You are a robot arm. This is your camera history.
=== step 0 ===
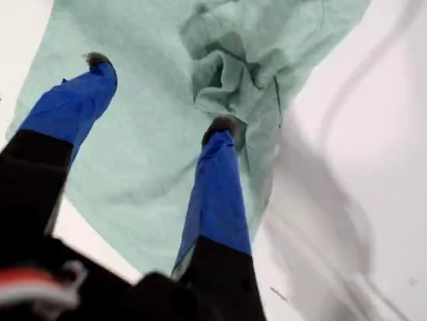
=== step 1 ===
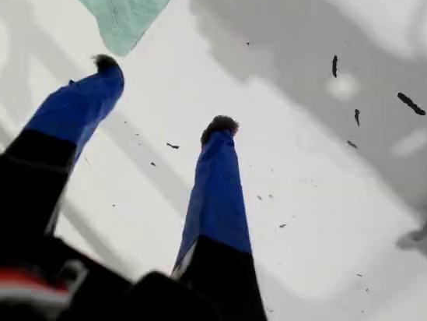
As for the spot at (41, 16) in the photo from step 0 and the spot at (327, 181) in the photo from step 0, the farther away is the spot at (41, 16) in the photo from step 0.
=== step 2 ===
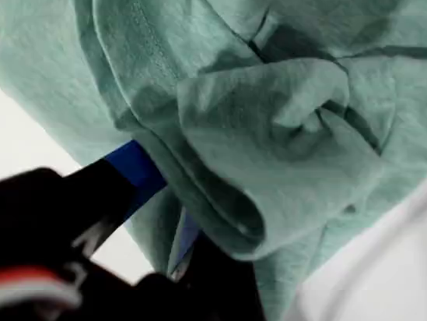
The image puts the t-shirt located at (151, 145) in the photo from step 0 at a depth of 33 centimetres.
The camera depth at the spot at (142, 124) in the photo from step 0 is 32 centimetres.
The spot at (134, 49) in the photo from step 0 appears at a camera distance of 30 centimetres.
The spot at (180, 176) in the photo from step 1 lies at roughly 28 centimetres from the camera.
